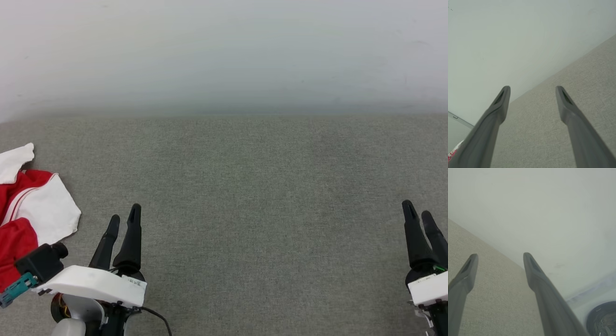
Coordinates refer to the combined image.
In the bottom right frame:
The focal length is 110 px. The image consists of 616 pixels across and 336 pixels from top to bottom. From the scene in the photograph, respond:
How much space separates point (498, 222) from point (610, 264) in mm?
1000

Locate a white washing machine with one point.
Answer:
[604, 301]

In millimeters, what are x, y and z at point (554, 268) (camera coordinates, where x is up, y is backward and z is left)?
(-128, -931, -168)

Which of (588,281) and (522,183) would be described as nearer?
(522,183)

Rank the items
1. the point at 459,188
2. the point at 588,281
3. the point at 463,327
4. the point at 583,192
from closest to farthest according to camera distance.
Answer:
1. the point at 463,327
2. the point at 459,188
3. the point at 583,192
4. the point at 588,281

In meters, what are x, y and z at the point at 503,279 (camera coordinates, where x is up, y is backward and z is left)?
(-0.087, -0.347, 0.088)

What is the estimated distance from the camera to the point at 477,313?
20.6cm

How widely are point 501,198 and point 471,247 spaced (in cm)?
30.7

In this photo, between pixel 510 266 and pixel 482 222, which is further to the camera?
pixel 482 222

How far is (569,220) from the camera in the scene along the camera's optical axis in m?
0.712

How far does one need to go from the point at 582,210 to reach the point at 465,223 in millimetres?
643

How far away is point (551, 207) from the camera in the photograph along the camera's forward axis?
62.8 cm

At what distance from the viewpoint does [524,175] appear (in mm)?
495

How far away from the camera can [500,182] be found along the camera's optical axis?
47.4 centimetres

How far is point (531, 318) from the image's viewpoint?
1.107ft

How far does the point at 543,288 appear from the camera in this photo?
0.074 m

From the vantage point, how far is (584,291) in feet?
4.077

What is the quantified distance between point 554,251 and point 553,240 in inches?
3.46
